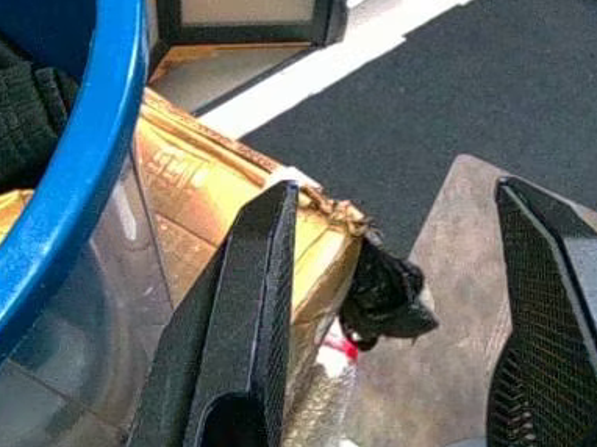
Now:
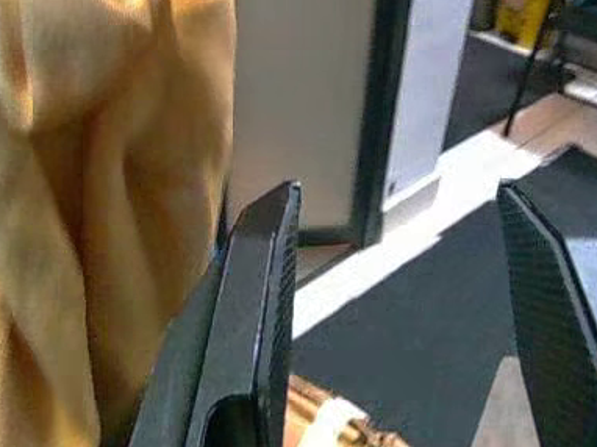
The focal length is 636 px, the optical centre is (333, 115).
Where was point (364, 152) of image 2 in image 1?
out of view
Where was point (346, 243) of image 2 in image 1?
[307, 41]
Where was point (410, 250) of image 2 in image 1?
[373, 50]
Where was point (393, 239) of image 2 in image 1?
[356, 37]
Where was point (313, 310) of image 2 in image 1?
[269, 107]
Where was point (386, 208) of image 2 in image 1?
[351, 5]
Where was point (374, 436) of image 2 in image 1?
[326, 202]
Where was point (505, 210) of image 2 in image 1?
on the gripper
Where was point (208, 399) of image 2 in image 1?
on the gripper
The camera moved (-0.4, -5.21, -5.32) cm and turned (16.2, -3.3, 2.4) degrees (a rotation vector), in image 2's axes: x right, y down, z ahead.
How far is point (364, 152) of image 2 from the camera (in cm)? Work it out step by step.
Match in image 1: out of view, so can't triangulate
Estimated depth ≈ 115.0 cm
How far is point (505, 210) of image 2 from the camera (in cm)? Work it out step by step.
Match in image 1: it moves with the camera, so can't triangulate
Estimated depth ≈ 11.2 cm
